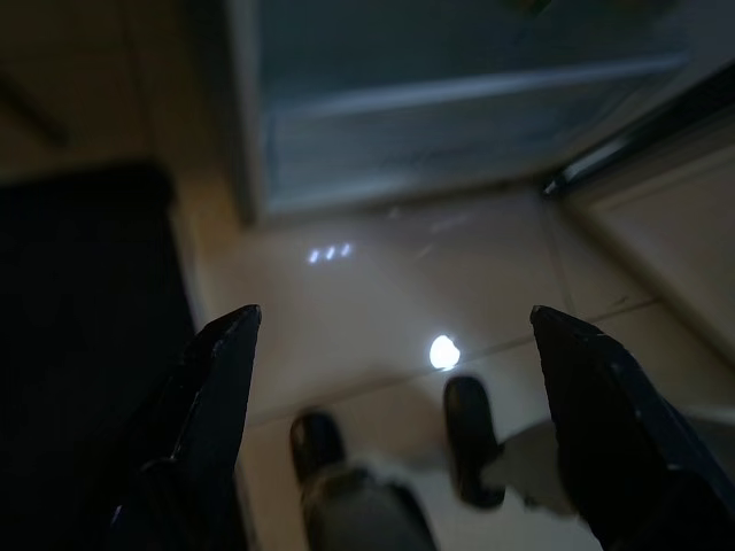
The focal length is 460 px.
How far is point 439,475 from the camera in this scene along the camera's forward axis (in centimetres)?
63.1

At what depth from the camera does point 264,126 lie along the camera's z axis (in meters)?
0.41

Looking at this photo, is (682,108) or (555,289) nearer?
(682,108)

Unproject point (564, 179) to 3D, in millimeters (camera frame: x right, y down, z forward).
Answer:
(324, -158, 749)

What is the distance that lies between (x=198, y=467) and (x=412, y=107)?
42.9 cm

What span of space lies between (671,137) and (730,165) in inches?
2.73

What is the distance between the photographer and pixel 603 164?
0.67 m

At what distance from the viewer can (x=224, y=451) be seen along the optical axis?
0.08 m

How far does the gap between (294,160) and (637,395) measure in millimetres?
454

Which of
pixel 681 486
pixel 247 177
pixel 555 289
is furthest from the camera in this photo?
pixel 555 289

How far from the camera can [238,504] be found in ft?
1.88

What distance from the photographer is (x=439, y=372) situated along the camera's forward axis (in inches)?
25.98

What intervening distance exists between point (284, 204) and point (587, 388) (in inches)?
21.79

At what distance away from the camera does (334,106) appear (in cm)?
41.3

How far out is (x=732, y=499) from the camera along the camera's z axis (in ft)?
0.19

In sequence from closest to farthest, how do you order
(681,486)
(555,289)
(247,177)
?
(681,486), (247,177), (555,289)

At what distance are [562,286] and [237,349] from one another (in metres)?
0.72

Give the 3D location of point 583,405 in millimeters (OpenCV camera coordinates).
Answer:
(40, 24, 84)

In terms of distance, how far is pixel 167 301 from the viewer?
1.910 feet

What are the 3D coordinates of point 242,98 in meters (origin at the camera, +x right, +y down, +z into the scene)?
(-0.100, -0.143, 0.367)

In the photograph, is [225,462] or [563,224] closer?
[225,462]
